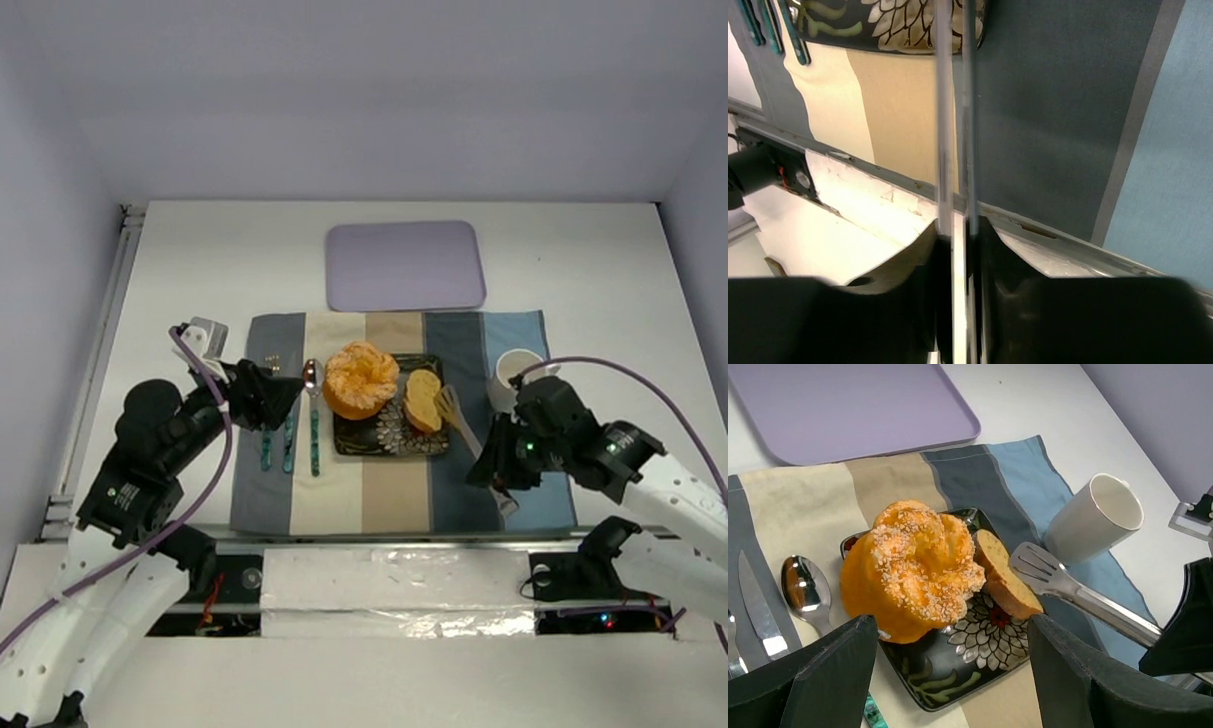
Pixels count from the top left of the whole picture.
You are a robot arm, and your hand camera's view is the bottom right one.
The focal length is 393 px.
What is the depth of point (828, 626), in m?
0.36
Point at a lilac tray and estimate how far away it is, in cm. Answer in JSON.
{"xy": [843, 388], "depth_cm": 50.9}
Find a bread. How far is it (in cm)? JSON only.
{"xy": [1003, 575], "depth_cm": 39.9}
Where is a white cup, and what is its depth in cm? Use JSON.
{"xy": [1093, 519], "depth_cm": 45.0}
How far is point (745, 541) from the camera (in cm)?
36.3
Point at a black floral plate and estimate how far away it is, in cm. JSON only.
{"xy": [973, 655], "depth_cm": 40.4}
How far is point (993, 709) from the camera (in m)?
0.39
